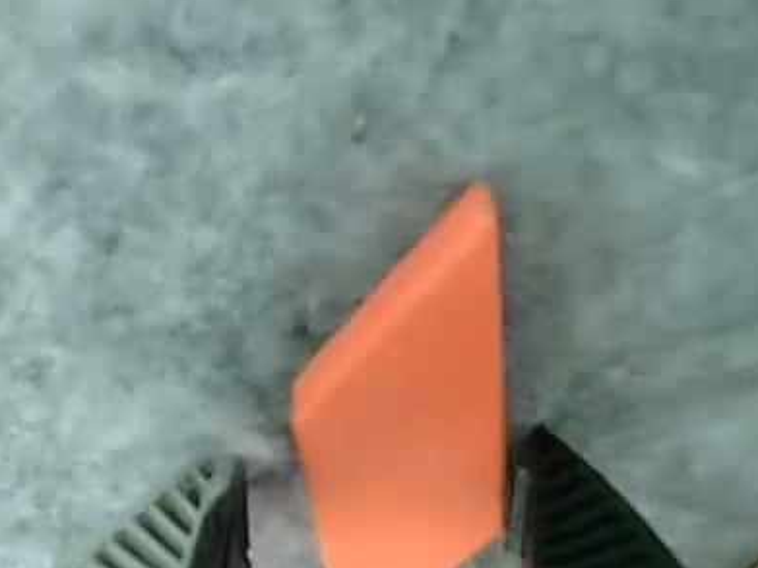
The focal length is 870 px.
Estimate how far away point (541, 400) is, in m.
0.110
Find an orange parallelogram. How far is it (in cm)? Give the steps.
Position in the image: (398, 404)
Edge pixels: (293, 421), (504, 414)
Size in pixels = √((504 − 293)² + (421 − 414)²) = 211 px
True size ≈ 2.5 cm
Depth = focal length × true size ÷ size in pixels = 870 × 2.5 ÷ 211 = 10.3 cm
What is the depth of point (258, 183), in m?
0.096
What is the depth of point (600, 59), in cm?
8.6
